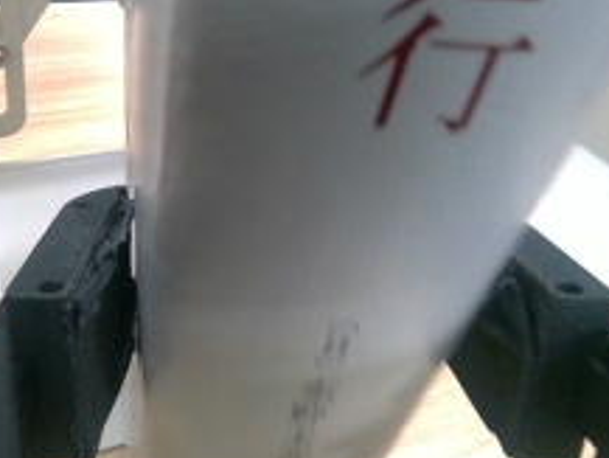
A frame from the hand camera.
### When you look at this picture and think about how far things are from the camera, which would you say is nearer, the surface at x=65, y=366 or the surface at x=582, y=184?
surface at x=65, y=366

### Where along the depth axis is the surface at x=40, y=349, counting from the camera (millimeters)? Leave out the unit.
68

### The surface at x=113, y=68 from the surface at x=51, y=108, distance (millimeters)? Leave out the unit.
53

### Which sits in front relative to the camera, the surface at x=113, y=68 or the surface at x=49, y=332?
surface at x=49, y=332

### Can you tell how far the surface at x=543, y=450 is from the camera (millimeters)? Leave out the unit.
80

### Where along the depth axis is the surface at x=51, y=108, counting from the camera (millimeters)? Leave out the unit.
281

